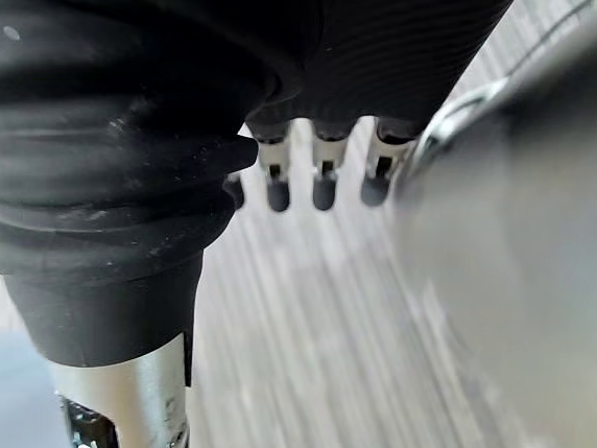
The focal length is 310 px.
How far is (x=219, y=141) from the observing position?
61 millimetres

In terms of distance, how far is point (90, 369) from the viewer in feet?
0.196

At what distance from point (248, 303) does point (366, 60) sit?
674 millimetres

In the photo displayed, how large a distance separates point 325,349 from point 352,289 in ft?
0.450

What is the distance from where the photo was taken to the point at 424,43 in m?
0.078

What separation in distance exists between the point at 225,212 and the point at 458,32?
6.7 cm

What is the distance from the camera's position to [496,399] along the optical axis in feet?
1.733

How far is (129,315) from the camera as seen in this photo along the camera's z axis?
0.059 meters

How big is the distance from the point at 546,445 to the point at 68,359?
0.703m

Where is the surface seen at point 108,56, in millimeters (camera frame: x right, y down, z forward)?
(-24, -21, 40)

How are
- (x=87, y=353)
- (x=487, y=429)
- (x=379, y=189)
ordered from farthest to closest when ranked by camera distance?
(x=487, y=429) > (x=379, y=189) > (x=87, y=353)

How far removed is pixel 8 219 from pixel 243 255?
0.670 m

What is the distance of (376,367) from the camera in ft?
1.955

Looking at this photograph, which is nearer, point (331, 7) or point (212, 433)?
point (331, 7)

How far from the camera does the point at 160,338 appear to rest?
0.219ft

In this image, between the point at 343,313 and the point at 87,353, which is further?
the point at 343,313

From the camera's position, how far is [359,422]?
0.605 metres

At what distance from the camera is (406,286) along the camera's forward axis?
1.905 feet

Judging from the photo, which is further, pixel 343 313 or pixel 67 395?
pixel 343 313

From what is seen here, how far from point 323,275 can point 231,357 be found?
305 millimetres

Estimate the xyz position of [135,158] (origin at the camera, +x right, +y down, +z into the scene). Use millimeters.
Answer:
(-25, -10, 48)

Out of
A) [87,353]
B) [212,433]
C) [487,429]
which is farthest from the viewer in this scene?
[212,433]

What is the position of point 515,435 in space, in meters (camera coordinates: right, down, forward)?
(0.353, 0.346, 0.516)
